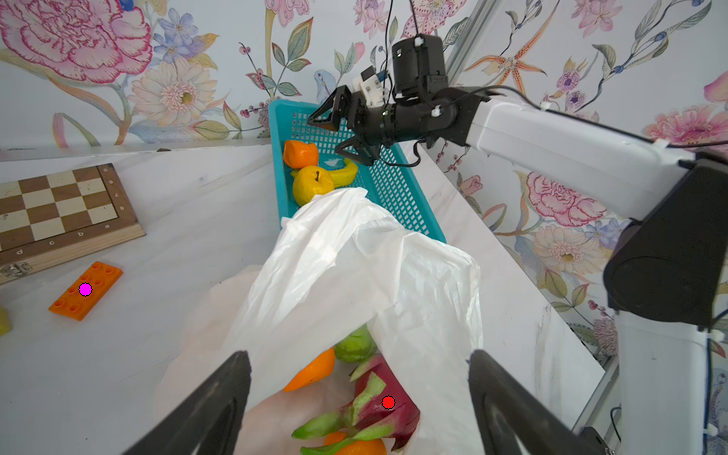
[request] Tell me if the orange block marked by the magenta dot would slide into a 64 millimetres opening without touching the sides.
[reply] yes
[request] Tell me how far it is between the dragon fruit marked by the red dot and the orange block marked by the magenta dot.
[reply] 379 millimetres
